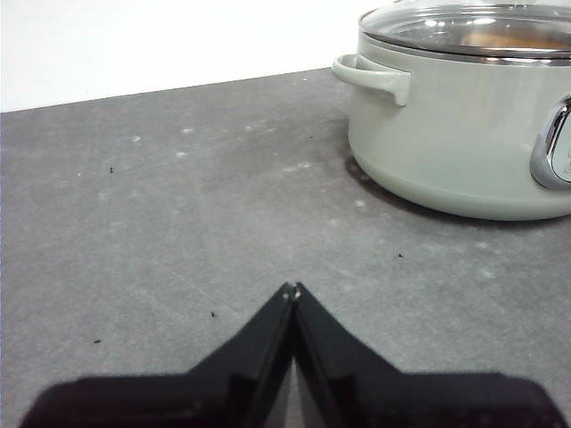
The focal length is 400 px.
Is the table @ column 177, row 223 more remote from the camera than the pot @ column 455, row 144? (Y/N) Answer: Y
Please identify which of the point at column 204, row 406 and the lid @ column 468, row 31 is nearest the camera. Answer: the point at column 204, row 406
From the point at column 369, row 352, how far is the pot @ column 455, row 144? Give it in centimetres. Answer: 24.5 cm
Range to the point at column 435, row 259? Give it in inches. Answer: 12.1 in
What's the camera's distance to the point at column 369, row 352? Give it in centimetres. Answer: 8.7 cm
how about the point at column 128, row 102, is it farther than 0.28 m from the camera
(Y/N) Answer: Y
